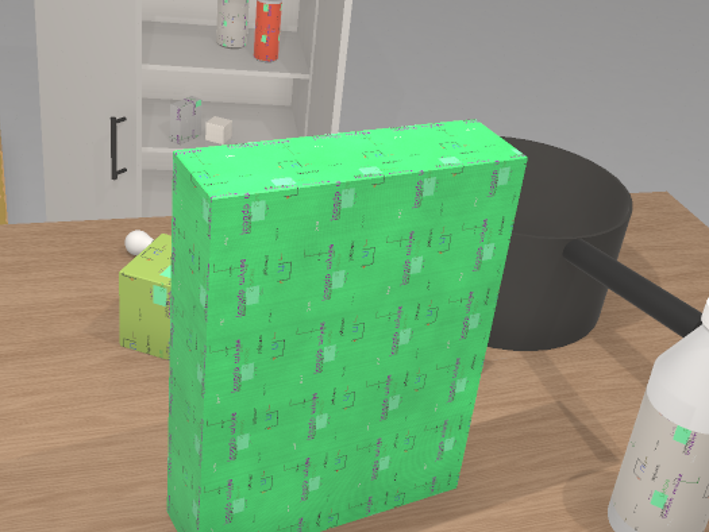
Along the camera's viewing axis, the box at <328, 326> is 23.3 inches out.
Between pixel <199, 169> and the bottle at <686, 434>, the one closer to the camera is pixel <199, 169>.
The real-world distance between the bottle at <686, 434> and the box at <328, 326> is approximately 9.5 inches.
